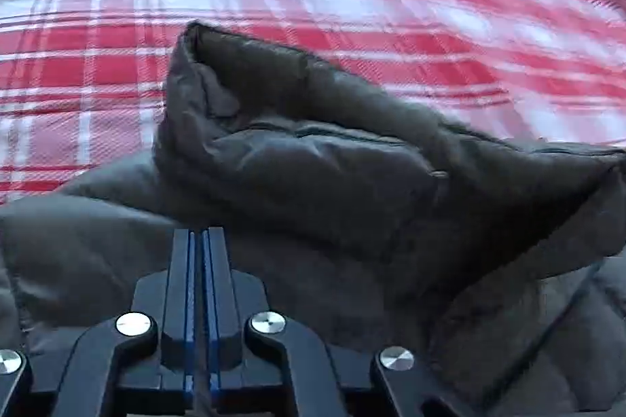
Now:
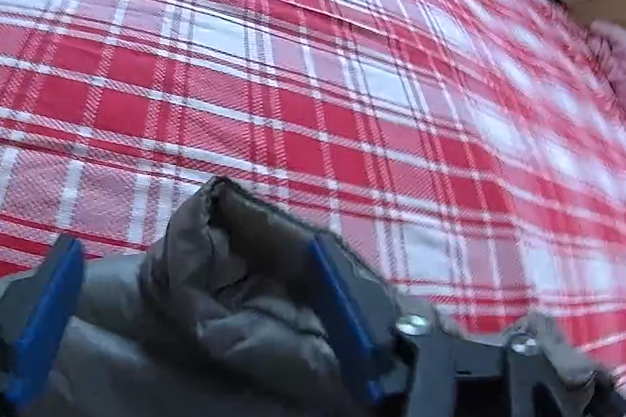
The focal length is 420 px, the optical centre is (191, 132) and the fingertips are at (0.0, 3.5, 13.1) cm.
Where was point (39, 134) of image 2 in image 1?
[48, 100]
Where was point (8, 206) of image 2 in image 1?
[32, 159]
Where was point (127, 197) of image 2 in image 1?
[135, 130]
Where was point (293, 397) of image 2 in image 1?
[327, 240]
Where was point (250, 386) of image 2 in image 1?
[280, 233]
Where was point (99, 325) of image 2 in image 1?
[124, 204]
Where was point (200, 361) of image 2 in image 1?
[225, 216]
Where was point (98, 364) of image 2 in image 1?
[128, 232]
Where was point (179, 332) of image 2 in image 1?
[197, 184]
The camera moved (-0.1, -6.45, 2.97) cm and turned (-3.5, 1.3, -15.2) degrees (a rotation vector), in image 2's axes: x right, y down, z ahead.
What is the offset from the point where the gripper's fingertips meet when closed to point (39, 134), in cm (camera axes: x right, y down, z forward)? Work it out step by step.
Same point in image 1: (48, 100)
Lens distortion: small
Corrected for the turn = (48, 100) rotated by (3.5, -1.3, 15.2) degrees = (53, 36)
Disparity in y = 36 - 134 = -98 px
Pixels from centre = 36 - 132 = -96 px
Depth = (focal length · move down - pixels from centre · move ahead) / disparity = (420 · (-6.45) - (-96) · 2.97) / (-98) = (-2709 - (-285.12)) / (-98) = -2423.88 / (-98) = 24.7 cm
Right of the camera ≈ -9.3 cm
Down from the camera ≈ 0.1 cm
Offset = (right, down, depth) - fingertips = (-9.3, 0.1, 24.7) - (0.0, 3.5, 13.1) = (-9.3, -3.4, 11.6) cm
Would closing now pinch that exact spot? no
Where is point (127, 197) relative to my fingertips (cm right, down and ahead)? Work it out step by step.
Same point in image 1: (135, 130)
Lens distortion: small
Corrected for the turn = (135, 130) rotated by (3.5, -1.3, 15.2) degrees = (131, 89)
Disparity in y = 89 - 197 = -108 px
Pixels from centre = 89 - 132 = -43 px
Depth = (focal length · move down - pixels from centre · move ahead) / disparity = (420 · (-6.45) - (-43) · 2.97) / (-108) = (-2709 - (-127.71)) / (-108) = -2581.29 / (-108) = 23.9 cm
Right of the camera = (x - centre x) · depth / focal length = (127 - 191) · 23.9 / 420 = -3.6 cm
Down from the camera = (y - centre y) · depth / focal length = (197 - 132) · 23.9 / 420 = 3.7 cm
Offset = (right, down, depth) - fingertips = (-3.6, 3.7, 23.9) - (0.0, 3.5, 13.1) = (-3.6, 0.2, 10.8) cm
Would closing now pinch that exact spot? no
